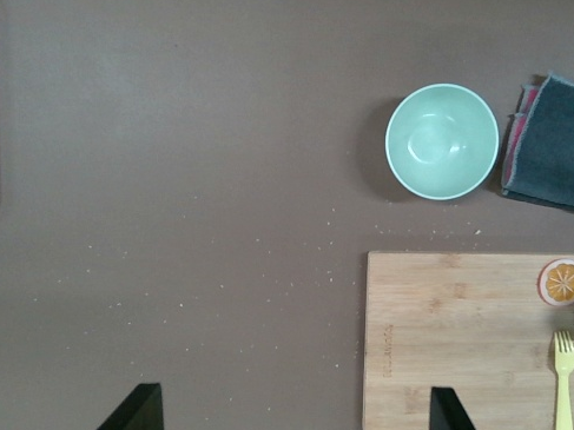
- What's the along-axis gap between the gripper tips and the pale green bowl at pixel <441, 136>? Give it in inches. Digits only.
= 14.3
- How far should the hand move laterally to line up with the pale green bowl at pixel <441, 136>? Give it in inches. Digits only. Positive means right.
= +5.4
- Homework: given the wrist camera view, must the robot's hand move up or down to point directly at the pale green bowl at pixel <441, 136>?
= up
